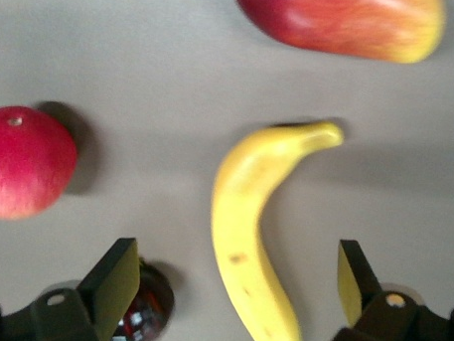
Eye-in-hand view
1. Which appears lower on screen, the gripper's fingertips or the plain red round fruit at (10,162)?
the gripper's fingertips
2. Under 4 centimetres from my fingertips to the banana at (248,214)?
nope
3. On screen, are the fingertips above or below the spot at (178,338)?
above
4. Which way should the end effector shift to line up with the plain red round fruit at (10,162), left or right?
left
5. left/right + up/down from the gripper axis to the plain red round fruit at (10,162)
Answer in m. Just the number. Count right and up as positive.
(-0.152, 0.026)
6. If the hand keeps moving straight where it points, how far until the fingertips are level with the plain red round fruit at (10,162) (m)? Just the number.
0.085
